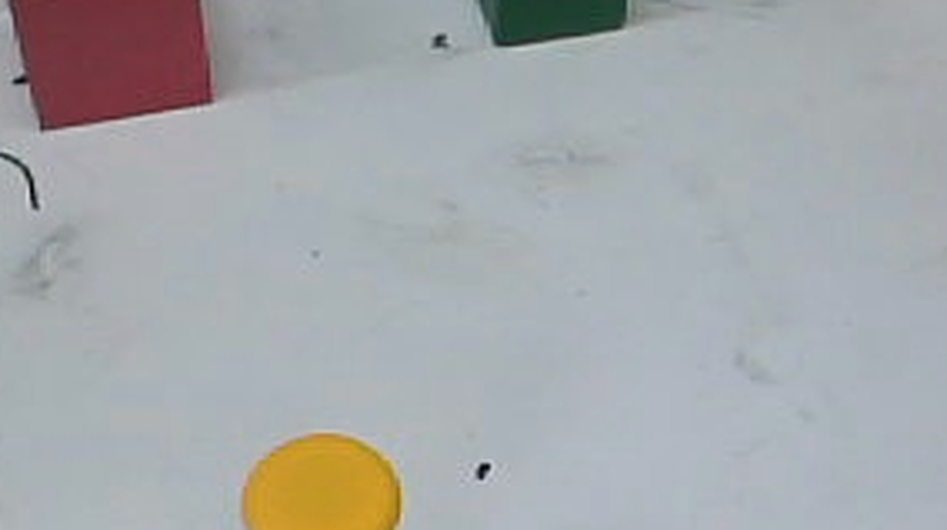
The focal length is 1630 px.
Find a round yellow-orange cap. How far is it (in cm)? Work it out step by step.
Pixel: (325, 491)
Edge pixels: (245, 506), (398, 506)
Size in the image = 398 - 245 = 153 px
Real size: about 3.6 cm
Depth = focal length * real size / size in the image = 1630 * 3.6 / 153 = 38.4 cm
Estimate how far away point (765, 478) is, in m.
0.483
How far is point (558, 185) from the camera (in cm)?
54.7
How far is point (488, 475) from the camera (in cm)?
48.0
